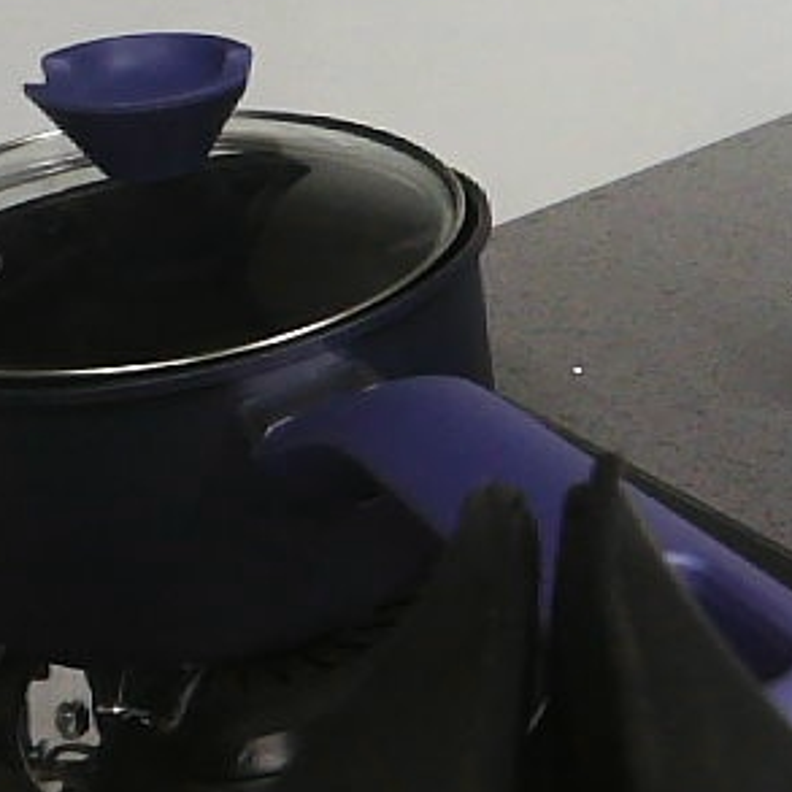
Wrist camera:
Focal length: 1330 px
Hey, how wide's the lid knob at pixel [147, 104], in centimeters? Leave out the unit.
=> 4.7
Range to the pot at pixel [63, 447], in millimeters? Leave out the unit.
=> 300
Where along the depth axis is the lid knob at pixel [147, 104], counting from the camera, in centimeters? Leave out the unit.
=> 32.8
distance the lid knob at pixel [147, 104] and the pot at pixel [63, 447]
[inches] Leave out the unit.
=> 3.3
